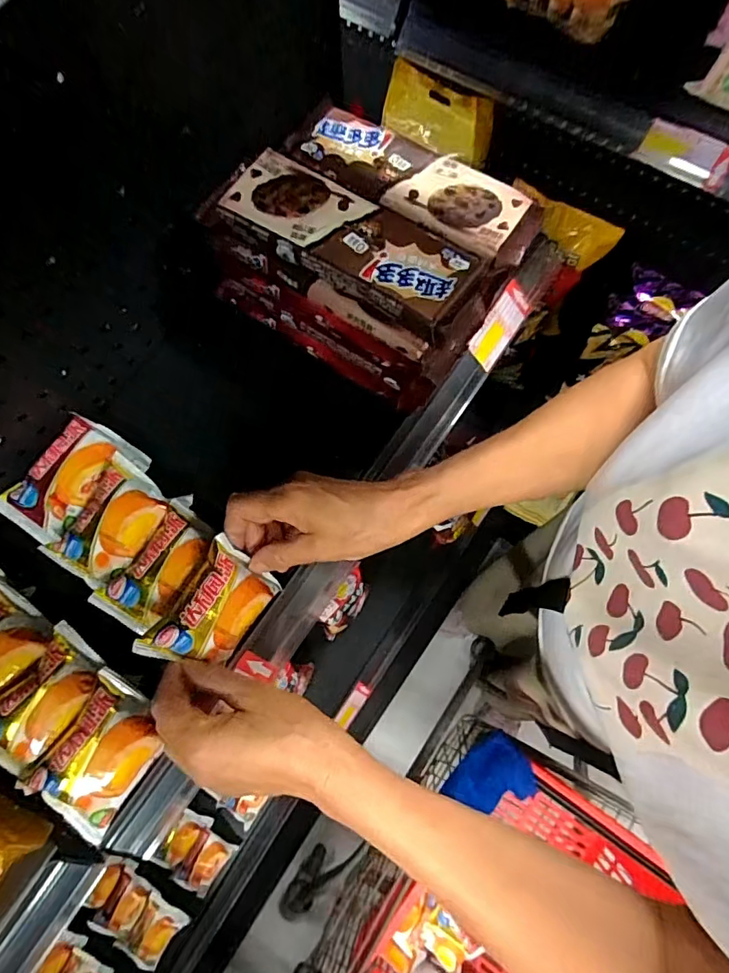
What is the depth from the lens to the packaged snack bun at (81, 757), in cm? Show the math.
Edges: (143, 696), (57, 815)
Real size across the view: about 11.0 cm
Apparent size = sqrt((143 - 57)^2 + (815 - 696)^2) = 147 px
Focal length: about 500 px
Distance = focal length * real size / apparent size = 500 * 11.0 / 147 = 37.4 cm
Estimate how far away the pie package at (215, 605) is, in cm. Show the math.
Edges: (224, 534), (134, 653)
Real size across the view: about 11.4 cm
Apparent size = sqrt((224 - 134)^2 + (653 - 534)^2) = 149 px
Distance = focal length * real size / apparent size = 500 * 11.4 / 149 = 38.3 cm
